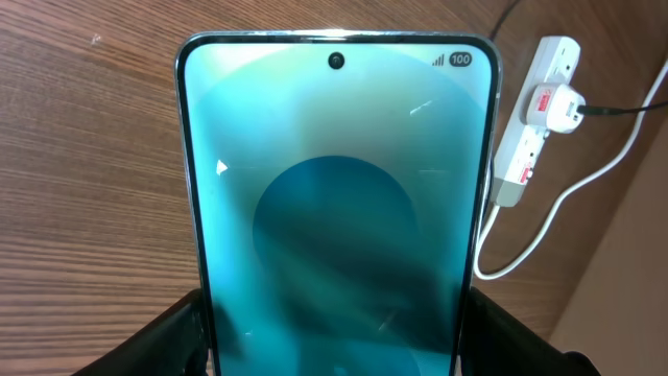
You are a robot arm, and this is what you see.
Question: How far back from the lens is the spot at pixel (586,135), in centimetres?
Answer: about 51 centimetres

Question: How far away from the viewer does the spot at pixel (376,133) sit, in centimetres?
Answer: about 8 centimetres

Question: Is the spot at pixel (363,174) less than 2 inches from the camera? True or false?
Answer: false

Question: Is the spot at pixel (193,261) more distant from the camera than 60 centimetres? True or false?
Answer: false

